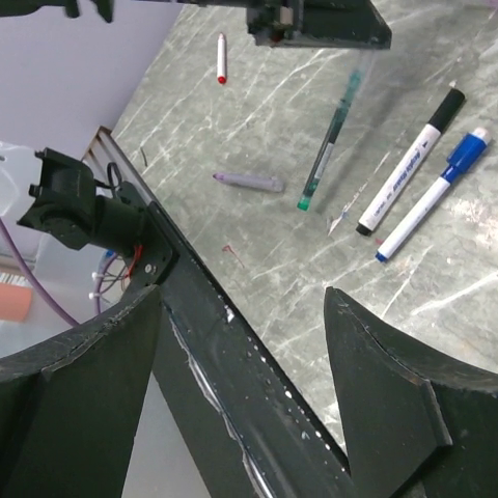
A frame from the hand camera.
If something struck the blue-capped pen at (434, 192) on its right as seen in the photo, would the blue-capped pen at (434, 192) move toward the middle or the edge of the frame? the middle
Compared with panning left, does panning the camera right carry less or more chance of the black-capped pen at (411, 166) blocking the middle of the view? more
